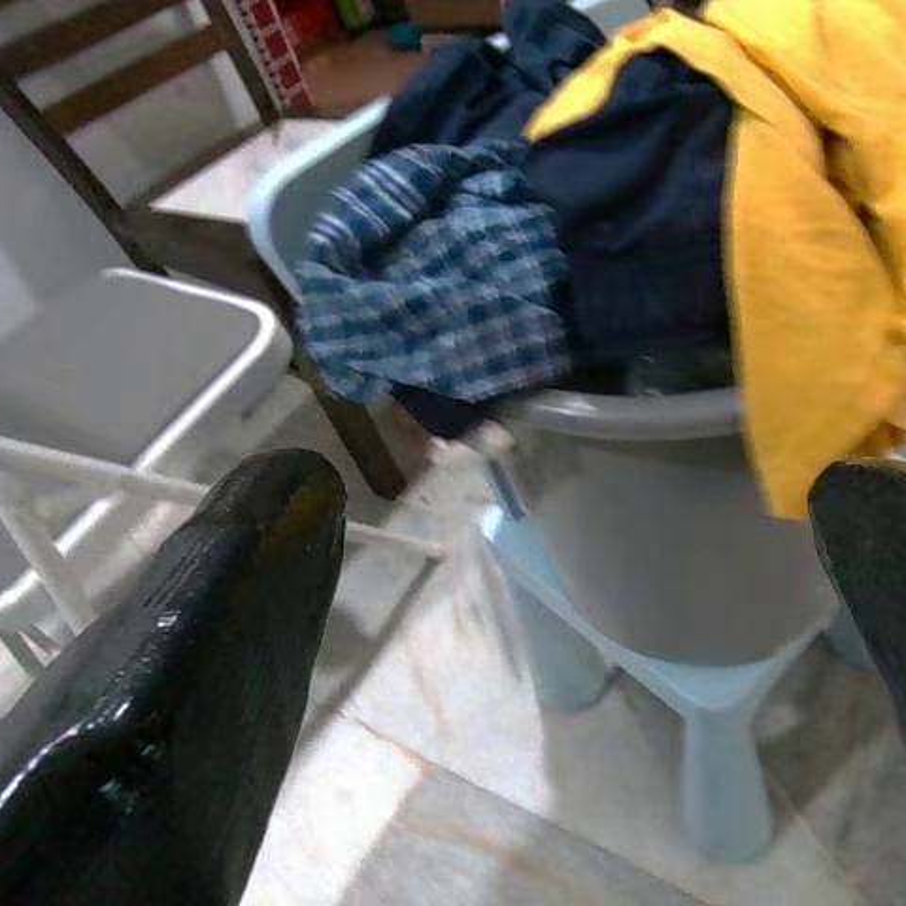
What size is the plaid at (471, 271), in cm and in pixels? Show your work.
Real size ≈ 12.3 cm
Endpoints: (301, 279), (567, 268)
Apparent size = √((567 − 301)² + (279 − 268)²) = 266 px
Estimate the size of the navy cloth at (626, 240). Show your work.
Real size ≈ 14.1 cm
Endpoints: (623, 360), (631, 62)
Apparent size = √((631 − 623)² + (360 − 62)²) = 298 px
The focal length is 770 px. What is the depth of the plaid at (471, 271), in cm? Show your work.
Depth = focal length × real size / apparent size = 770 × 12.3 / 266 = 35.6 cm
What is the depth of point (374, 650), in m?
1.011
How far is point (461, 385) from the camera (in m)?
0.336
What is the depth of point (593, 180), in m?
0.330
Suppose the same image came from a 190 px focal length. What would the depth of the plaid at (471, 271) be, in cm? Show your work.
Depth = focal length × real size / apparent size = 190 × 12.3 / 266 = 8.8 cm
